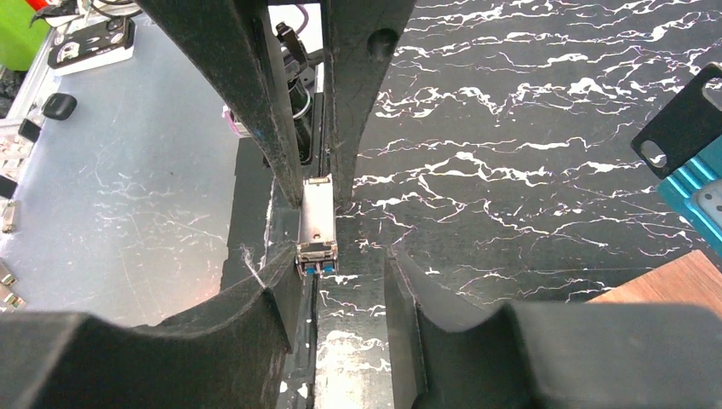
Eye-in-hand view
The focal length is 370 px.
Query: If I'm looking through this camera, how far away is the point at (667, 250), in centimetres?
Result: Around 39.4 cm
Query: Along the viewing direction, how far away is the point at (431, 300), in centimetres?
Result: Around 8.6 cm
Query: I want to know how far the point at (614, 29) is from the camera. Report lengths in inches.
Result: Around 20.6 in
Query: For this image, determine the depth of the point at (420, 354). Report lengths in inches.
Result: Around 2.4 in
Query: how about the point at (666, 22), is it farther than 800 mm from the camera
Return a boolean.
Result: False
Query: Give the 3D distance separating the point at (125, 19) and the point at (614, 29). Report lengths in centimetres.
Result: Around 83.2 cm
